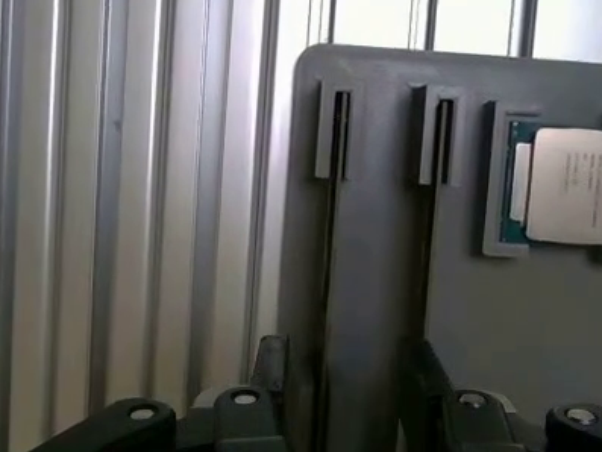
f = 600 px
Operator: Is pixel 320,287 at less than 10 cm from the camera?
Robot: no
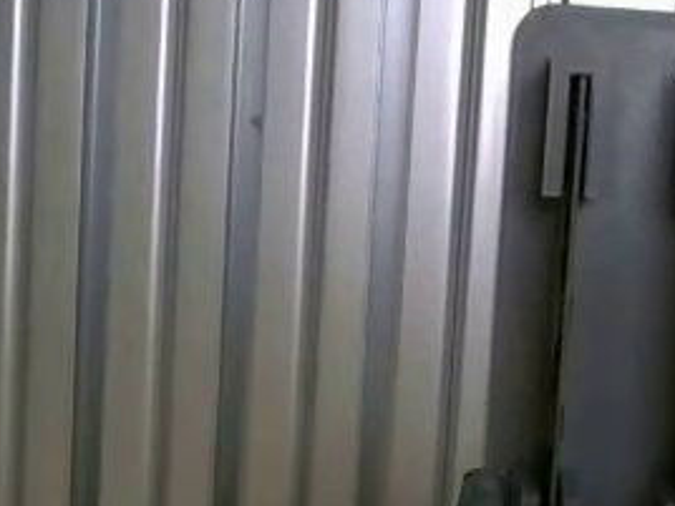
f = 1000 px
Operator: Is pixel 535,298 at less than 19 cm from the camera?
Robot: no
